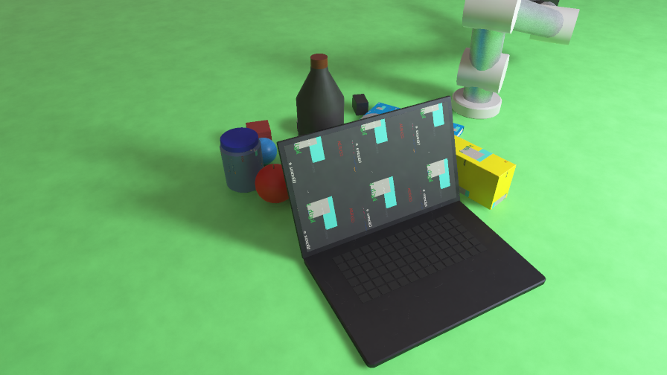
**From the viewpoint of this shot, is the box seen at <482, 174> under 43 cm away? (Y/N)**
N

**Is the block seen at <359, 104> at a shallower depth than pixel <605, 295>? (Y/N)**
N

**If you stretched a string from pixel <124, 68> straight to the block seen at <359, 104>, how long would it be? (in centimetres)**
82 cm

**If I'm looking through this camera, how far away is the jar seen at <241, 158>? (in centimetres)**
93 cm

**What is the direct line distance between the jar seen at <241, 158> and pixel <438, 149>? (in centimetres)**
39 cm

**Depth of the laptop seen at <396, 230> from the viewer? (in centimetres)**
88 cm

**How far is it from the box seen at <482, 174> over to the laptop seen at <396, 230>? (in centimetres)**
21 cm

